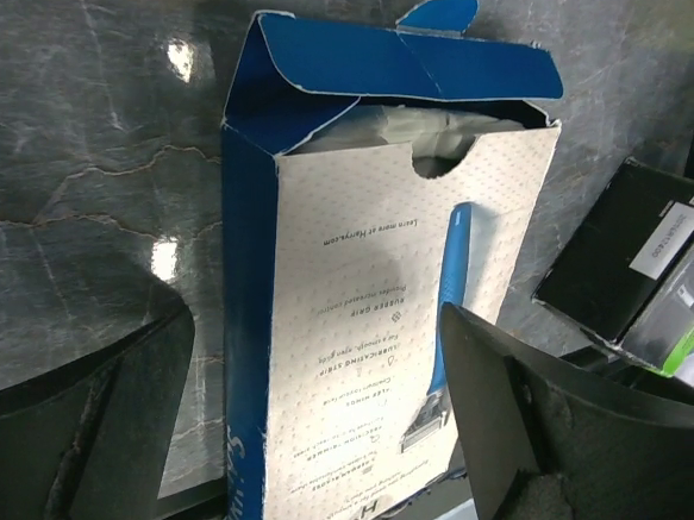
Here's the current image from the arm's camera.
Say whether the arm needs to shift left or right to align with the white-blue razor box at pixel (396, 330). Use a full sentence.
The white-blue razor box at pixel (396, 330) is positioned to the gripper's right.

